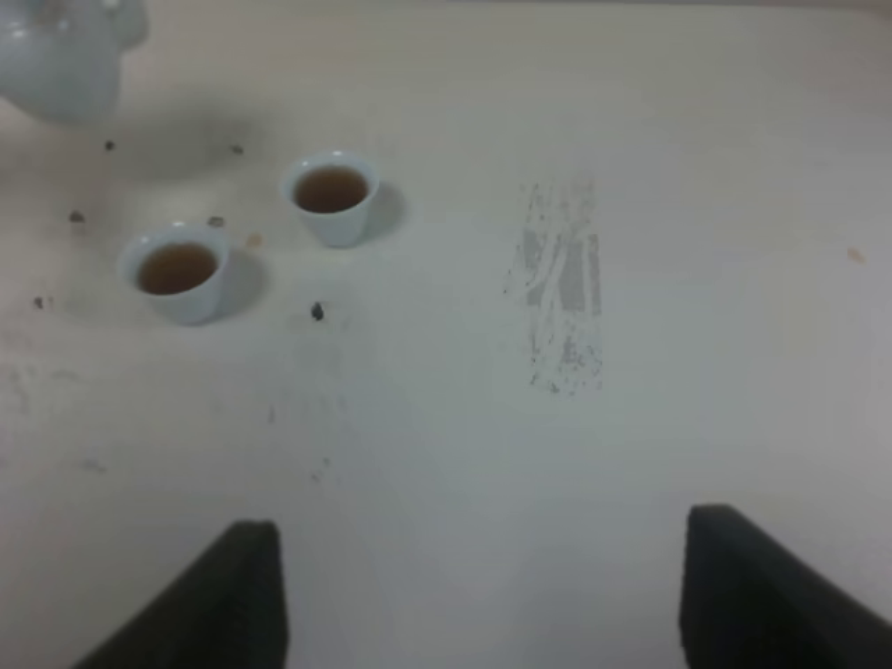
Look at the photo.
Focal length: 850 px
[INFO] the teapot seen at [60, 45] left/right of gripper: left
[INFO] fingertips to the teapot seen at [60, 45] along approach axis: 33.0 centimeters
